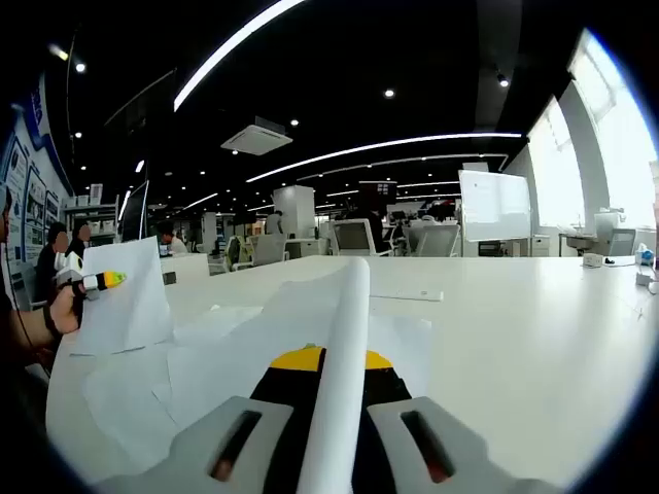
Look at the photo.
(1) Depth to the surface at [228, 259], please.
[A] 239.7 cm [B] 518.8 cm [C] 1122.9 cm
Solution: [A]
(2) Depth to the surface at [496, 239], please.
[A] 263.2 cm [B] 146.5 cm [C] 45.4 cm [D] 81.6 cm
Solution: [B]
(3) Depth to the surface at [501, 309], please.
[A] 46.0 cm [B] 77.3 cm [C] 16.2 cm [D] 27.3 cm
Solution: [D]
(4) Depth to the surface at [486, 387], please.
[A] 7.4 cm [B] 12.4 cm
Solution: [B]
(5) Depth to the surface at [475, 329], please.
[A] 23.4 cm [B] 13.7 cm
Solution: [A]
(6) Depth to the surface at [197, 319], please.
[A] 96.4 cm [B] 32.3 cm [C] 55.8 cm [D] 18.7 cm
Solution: [B]
